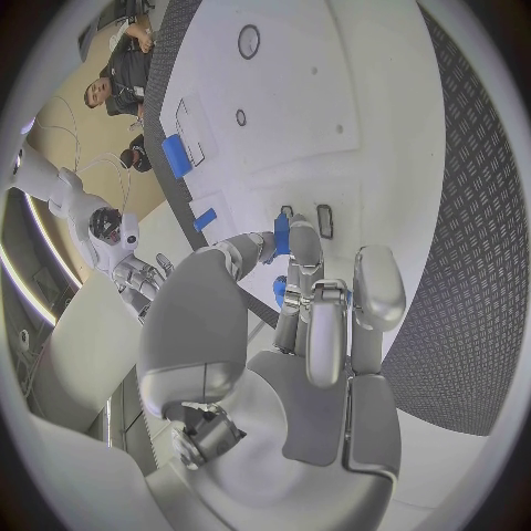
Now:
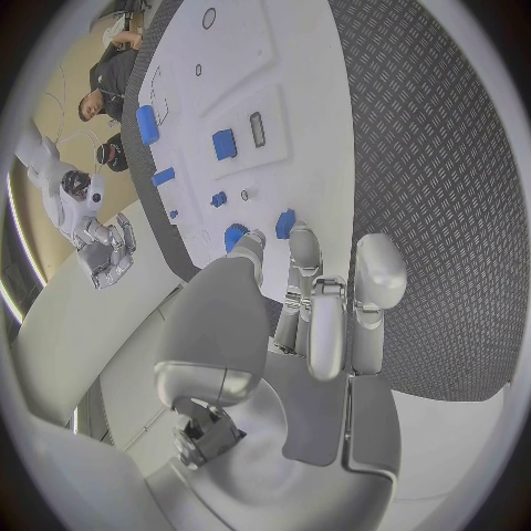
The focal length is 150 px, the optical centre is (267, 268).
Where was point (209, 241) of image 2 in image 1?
[255, 276]
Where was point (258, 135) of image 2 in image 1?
[328, 230]
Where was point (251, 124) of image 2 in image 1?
[321, 216]
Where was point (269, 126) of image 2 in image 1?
[343, 227]
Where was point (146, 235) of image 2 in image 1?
[178, 232]
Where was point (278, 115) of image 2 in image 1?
[356, 221]
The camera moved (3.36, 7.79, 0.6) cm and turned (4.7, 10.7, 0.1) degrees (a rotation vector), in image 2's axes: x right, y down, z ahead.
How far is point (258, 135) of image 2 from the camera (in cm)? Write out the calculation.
In image 1: (328, 230)
Lens distortion: too large to triangulate
Depth ~ 11.0 cm
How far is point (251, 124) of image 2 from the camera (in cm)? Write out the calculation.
In image 1: (321, 216)
Lens distortion: too large to triangulate
Depth ~ 10.7 cm
